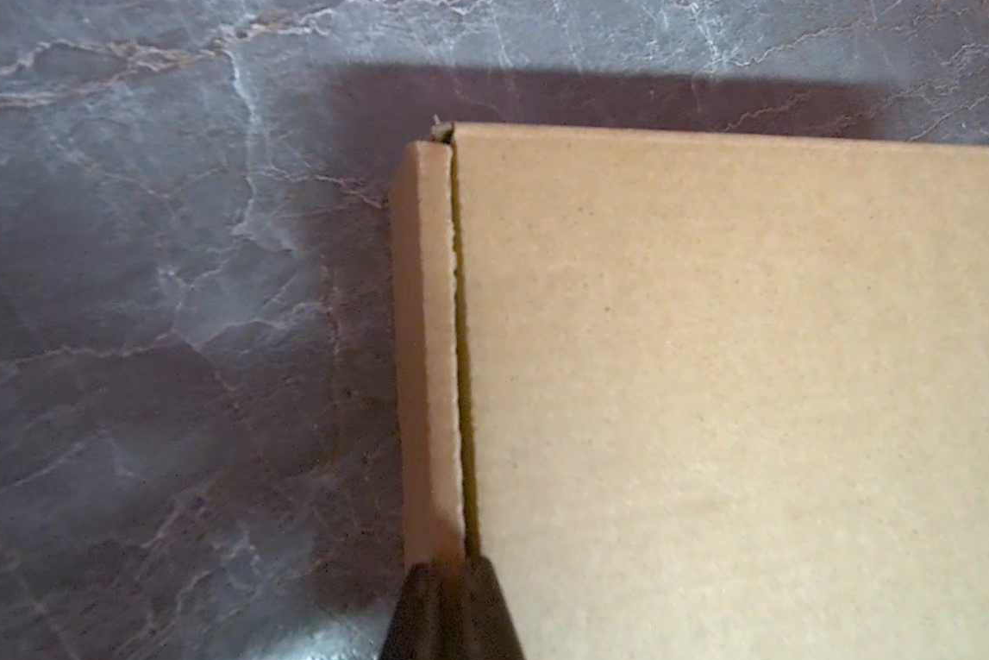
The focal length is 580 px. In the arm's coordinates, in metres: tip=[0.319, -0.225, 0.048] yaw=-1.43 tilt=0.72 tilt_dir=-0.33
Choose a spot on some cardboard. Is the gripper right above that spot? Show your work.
Cardboard: pixel (793, 410)
Spot straight below the gripper: (377, 532)
Gap right in the image ~ 0.073 m
Gap up in the image ~ 0.026 m
Image right, in the arm's axes = (cos(yaw), sin(yaw)) = (cos(-1.43), sin(-1.43)) = (0.140, -0.990)
Image up, in the arm's axes = (-sin(yaw), cos(yaw)) = (0.990, 0.140)
Move = gap right * image right + gap up * image up = 0.073 * (0.140, -0.990) + 0.026 * (0.990, 0.140) = (0.036, -0.069) m
New position = tip + move = (0.319, -0.225) + (0.036, -0.069) = (0.355, -0.294) m
Distance to move = sqrt(0.036**2 + (-0.069)**2) = 0.078 m
Lined up (within 0.02 m)? 0.078 >= 0.02, so no
